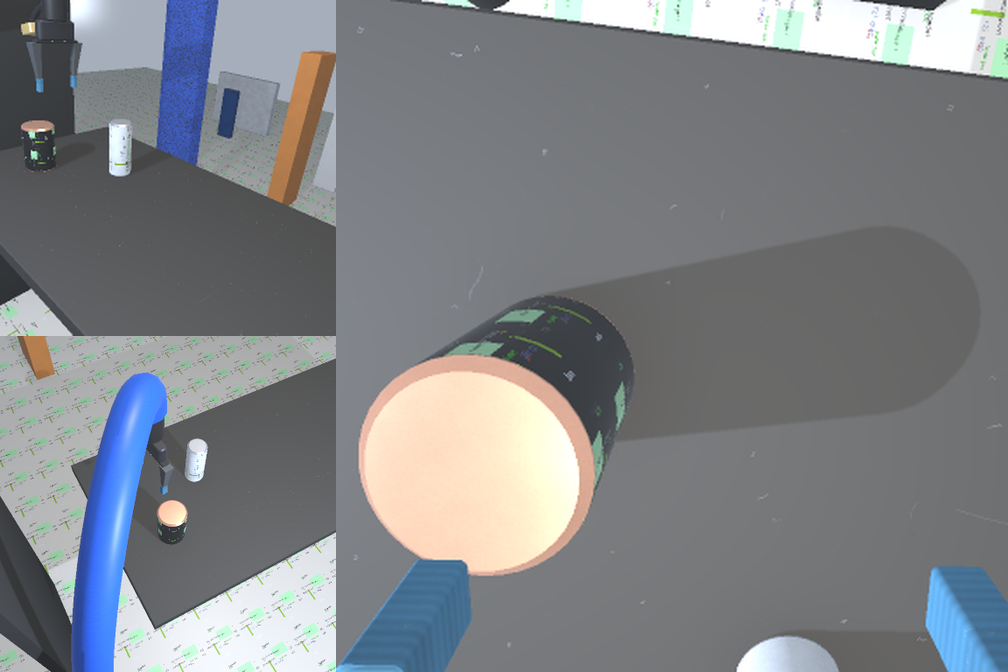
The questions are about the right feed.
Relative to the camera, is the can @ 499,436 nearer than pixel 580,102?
Yes
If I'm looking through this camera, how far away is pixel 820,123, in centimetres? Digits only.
28.0
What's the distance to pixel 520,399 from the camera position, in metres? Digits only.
0.200
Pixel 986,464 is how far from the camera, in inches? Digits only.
12.2
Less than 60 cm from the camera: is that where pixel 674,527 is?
Yes
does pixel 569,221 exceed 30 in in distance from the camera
No
